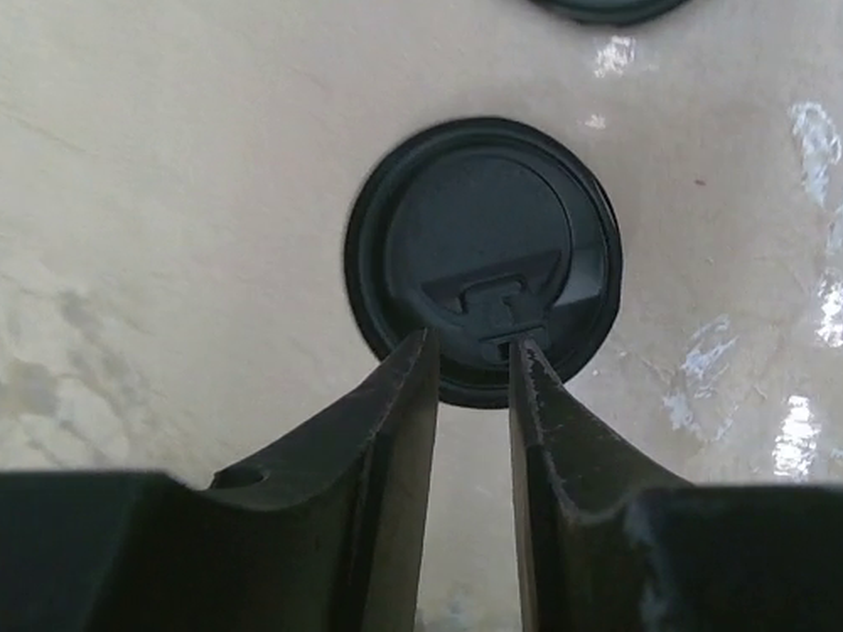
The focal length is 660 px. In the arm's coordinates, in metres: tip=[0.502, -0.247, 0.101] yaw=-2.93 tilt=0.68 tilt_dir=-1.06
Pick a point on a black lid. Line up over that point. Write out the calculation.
Black lid: pixel (484, 241)
Going straight down, the gripper lands at: (532, 267)
Gap right in the image ≈ -0.017 m
Gap up in the image ≈ 0.007 m
Image right, in the arm's axes = (cos(yaw), sin(yaw)) = (cos(-2.93), sin(-2.93)) = (-0.978, -0.210)
Image up, in the arm's axes = (-sin(yaw), cos(yaw)) = (0.210, -0.978)
Move = gap right · image right + gap up · image up = -0.017 · (-0.978, -0.210) + 0.007 · (0.210, -0.978) = (0.018, -0.003) m
Goal = tip + move = (0.502, -0.247) + (0.018, -0.003) = (0.520, -0.250) m
Length of the move = √(0.018² + (-0.003)²) = 0.018 m
Lined up before the move (within 0.02 m)? 0.018 < 0.02, so yes
